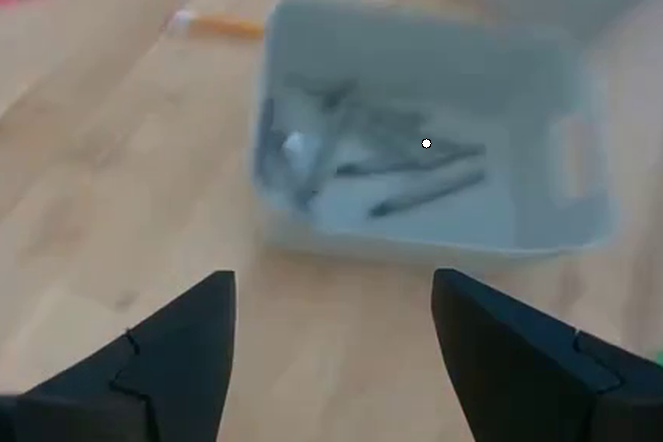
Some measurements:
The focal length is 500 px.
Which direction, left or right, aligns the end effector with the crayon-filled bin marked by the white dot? Right
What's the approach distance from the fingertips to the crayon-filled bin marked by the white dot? About 0.25 m
